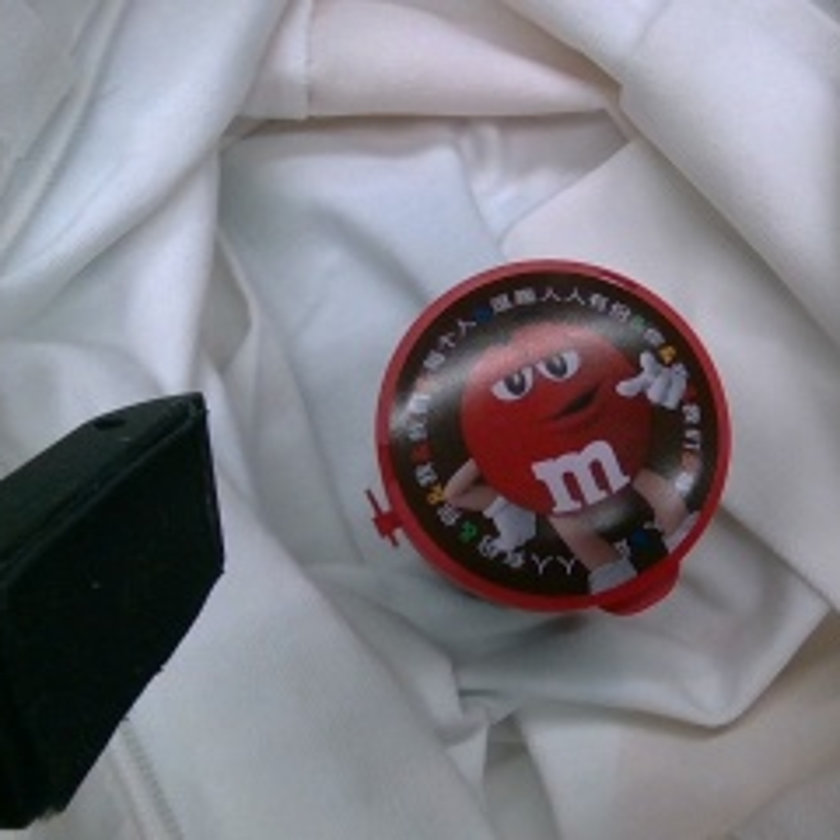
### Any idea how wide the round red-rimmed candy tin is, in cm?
Just about 6.3 cm.

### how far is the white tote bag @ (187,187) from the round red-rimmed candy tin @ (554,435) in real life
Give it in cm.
About 11.3 cm apart.

